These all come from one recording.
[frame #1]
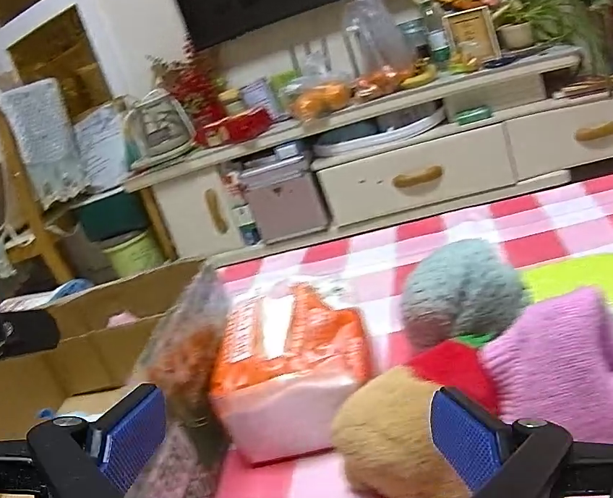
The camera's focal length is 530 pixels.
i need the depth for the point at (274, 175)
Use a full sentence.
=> From the lens, the point at (274, 175) is about 1.43 m away.
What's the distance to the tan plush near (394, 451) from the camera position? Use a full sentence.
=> The picture puts the tan plush near (394, 451) at a depth of 0.21 m.
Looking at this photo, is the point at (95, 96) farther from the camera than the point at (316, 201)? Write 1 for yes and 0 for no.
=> 1
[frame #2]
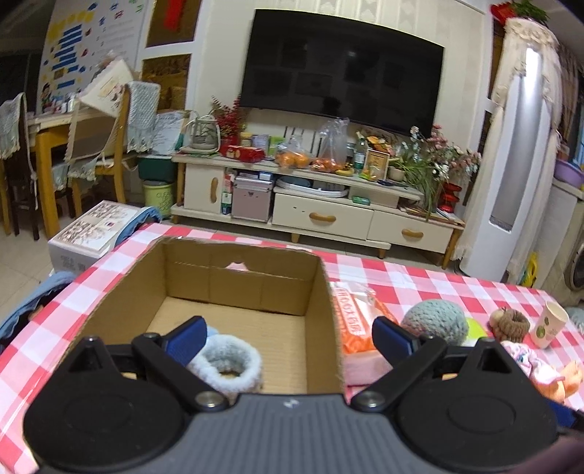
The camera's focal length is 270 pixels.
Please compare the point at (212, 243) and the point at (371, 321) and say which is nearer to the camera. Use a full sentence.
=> In the comparison between the point at (212, 243) and the point at (371, 321), the closer to the camera is the point at (371, 321).
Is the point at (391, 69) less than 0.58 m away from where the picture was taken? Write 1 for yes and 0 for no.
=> 0
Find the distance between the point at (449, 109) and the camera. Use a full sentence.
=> The z-distance from the camera to the point at (449, 109) is 1.29 m.
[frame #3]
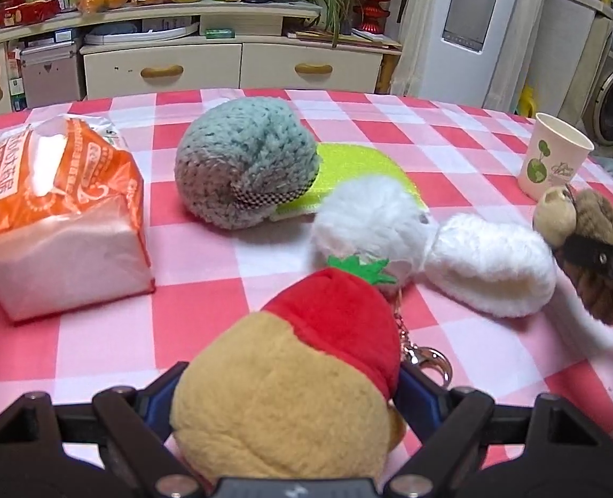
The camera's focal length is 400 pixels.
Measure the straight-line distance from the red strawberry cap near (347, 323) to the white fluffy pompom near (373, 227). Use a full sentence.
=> The red strawberry cap near (347, 323) and the white fluffy pompom near (373, 227) are 0.09 m apart.
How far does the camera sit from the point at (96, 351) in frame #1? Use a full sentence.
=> In camera coordinates, the point at (96, 351) in frame #1 has a depth of 0.38 m.
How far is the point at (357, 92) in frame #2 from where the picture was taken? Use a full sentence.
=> Along the camera's viewing axis, the point at (357, 92) in frame #2 is 1.30 m out.
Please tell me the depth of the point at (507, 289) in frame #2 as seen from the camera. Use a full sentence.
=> Along the camera's viewing axis, the point at (507, 289) in frame #2 is 0.52 m out.
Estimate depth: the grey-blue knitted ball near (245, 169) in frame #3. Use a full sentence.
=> From the lens, the grey-blue knitted ball near (245, 169) in frame #3 is about 0.21 m away.
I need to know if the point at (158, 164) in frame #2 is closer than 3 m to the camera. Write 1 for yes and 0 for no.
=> 1
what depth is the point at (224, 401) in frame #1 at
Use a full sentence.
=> Measured from the camera, the point at (224, 401) in frame #1 is 0.28 m away.
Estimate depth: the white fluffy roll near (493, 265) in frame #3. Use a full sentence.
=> Looking through the camera, the white fluffy roll near (493, 265) in frame #3 is about 0.22 m away.
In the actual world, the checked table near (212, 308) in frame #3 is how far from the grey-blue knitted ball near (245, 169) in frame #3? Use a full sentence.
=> Between the checked table near (212, 308) in frame #3 and the grey-blue knitted ball near (245, 169) in frame #3, the distance is 0.08 m.
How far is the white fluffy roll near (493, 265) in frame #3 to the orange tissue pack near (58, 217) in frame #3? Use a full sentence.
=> The vector from the white fluffy roll near (493, 265) in frame #3 to the orange tissue pack near (58, 217) in frame #3 has a length of 0.23 m.
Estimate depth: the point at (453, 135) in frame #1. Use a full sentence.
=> The camera sees the point at (453, 135) in frame #1 at a depth of 1.27 m.
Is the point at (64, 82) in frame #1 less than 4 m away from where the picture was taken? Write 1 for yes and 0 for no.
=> 1
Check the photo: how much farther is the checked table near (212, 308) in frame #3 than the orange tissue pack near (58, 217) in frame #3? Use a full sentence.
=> The offset in depth of the checked table near (212, 308) in frame #3 relative to the orange tissue pack near (58, 217) in frame #3 is 0.05 m.
